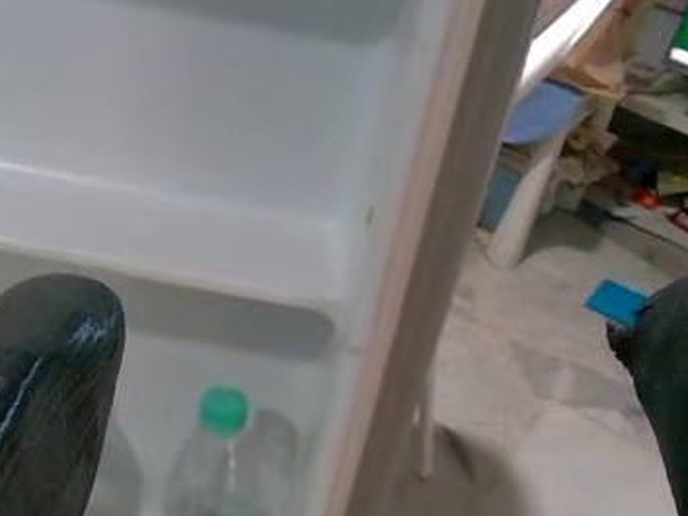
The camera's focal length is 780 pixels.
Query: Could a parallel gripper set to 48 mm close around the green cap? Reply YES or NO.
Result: YES
